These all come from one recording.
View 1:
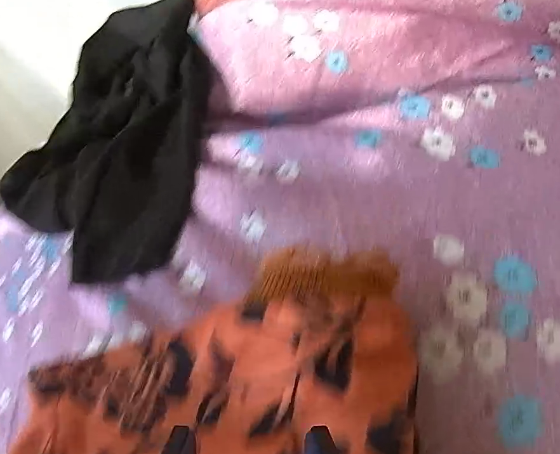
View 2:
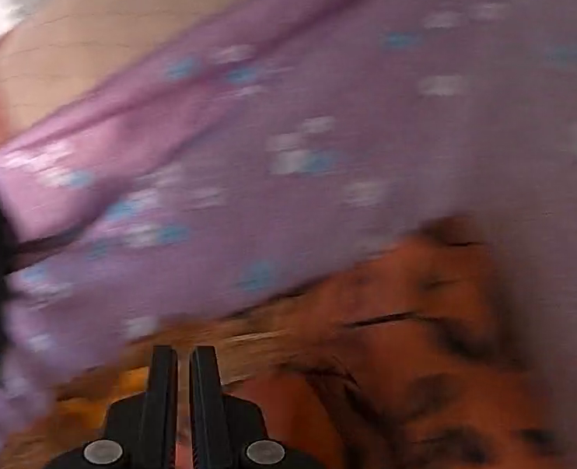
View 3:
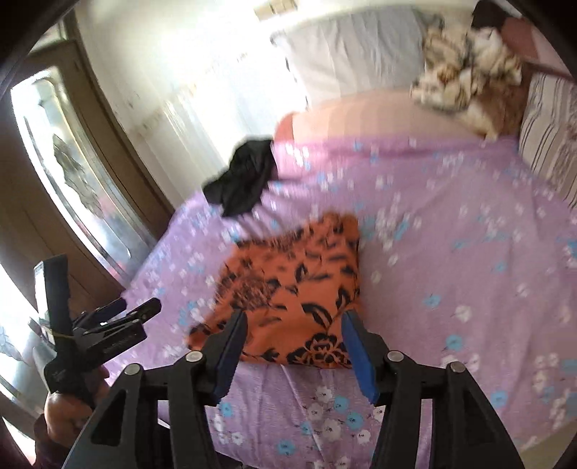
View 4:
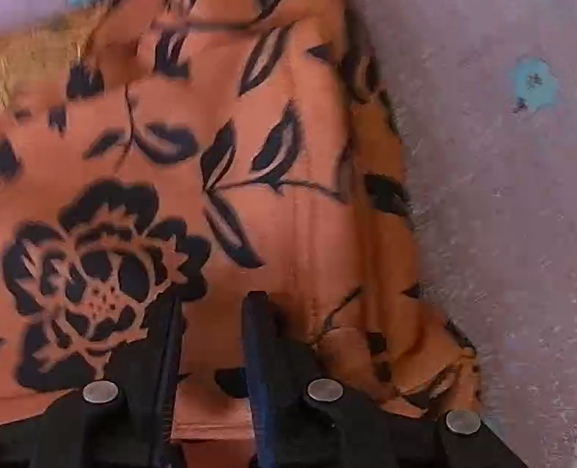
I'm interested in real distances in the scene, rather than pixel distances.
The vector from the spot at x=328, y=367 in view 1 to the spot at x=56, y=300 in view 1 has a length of 311 millimetres.
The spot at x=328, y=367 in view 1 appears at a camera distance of 146 millimetres.
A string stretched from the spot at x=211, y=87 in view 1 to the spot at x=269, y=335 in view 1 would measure 305 millimetres.
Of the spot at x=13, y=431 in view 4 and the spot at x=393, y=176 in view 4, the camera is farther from the spot at x=393, y=176 in view 4.
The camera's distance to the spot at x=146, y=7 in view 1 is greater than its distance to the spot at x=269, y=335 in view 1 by 239 millimetres.
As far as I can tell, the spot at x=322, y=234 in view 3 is 374 millimetres from the camera.
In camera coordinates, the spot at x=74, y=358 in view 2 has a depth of 377 millimetres.
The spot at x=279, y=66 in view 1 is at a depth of 356 millimetres.
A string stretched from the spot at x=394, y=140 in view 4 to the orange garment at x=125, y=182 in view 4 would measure 86 millimetres.
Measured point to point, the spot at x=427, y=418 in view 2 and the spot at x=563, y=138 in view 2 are 176 millimetres apart.
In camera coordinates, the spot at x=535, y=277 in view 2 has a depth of 221 millimetres.
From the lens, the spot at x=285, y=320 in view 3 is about 263 millimetres away.
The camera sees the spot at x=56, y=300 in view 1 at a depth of 340 millimetres.
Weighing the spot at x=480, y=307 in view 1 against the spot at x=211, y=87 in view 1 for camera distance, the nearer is the spot at x=480, y=307 in view 1.
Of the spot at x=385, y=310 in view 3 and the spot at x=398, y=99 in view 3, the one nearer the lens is the spot at x=385, y=310 in view 3.
